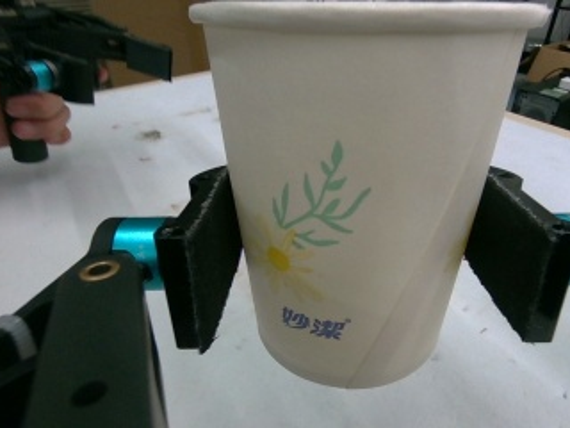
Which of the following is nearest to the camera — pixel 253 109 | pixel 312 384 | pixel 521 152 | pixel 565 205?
pixel 253 109

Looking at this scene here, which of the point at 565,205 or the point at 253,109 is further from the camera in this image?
the point at 565,205

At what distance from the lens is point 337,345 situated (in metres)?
0.088

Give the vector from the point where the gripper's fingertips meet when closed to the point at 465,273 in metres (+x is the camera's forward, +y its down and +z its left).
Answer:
(0.111, 0.029, -0.089)

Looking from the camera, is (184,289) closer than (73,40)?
Yes

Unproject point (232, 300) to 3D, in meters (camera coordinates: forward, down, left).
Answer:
(0.217, 0.048, 0.028)

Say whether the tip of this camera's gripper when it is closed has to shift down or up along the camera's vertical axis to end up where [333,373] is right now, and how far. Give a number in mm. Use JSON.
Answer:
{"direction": "down", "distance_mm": 32}

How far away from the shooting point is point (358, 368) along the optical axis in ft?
0.297

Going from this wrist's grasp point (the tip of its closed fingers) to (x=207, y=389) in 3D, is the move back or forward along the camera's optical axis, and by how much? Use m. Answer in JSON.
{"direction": "forward", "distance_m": 0.064}

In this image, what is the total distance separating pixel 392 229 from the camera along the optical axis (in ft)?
0.240

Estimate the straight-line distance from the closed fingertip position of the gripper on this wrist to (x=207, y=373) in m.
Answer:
0.112

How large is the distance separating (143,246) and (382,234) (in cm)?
4.6

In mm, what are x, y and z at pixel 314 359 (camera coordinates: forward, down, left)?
(92, 34, -7)

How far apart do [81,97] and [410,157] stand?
0.726ft

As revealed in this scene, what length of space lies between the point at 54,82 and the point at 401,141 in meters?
0.229

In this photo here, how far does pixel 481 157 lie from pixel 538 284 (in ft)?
0.087

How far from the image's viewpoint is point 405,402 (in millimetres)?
163

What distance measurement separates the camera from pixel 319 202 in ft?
0.235

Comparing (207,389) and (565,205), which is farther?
(565,205)

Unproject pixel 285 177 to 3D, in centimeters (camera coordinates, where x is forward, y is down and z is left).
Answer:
(7.2, -0.7, 0.0)

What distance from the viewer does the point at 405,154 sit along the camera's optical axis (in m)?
0.065

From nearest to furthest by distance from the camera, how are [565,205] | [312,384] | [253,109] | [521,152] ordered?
1. [253,109]
2. [312,384]
3. [565,205]
4. [521,152]

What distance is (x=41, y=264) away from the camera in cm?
25.2

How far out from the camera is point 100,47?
0.288 m

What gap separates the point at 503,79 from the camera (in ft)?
0.210

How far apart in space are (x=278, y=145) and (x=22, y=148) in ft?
1.054

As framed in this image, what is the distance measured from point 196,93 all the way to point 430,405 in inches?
18.14
